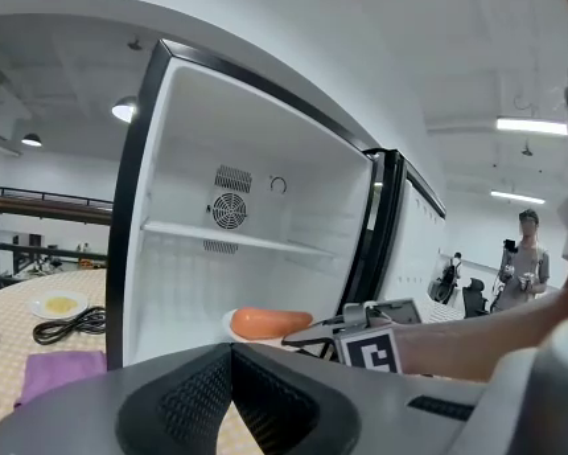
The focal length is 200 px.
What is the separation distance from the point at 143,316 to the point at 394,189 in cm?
51.6

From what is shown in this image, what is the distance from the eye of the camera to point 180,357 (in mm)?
72

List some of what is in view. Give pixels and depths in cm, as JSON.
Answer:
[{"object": "carrot", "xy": [270, 320], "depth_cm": 30.2}]

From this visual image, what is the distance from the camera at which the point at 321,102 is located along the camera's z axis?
4.614ft

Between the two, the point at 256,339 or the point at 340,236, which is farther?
the point at 340,236

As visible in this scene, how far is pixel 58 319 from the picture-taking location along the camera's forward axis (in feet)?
0.668

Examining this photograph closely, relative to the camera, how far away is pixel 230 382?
0.282ft

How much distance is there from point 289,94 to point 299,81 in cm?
127.5

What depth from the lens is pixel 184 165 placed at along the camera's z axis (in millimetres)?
338

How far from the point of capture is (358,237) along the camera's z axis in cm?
36.1

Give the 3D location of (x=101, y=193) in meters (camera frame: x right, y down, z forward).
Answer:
(-3.290, -0.719, 2.684)

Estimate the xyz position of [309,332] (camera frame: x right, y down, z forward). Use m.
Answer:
(0.043, 0.152, 0.274)

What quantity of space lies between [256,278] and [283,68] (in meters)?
1.293

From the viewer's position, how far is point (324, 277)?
0.392 m

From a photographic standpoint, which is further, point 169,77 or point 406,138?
point 406,138

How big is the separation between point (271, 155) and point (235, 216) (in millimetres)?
144

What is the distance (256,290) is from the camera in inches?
19.06

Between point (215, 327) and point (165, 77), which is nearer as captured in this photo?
point (165, 77)
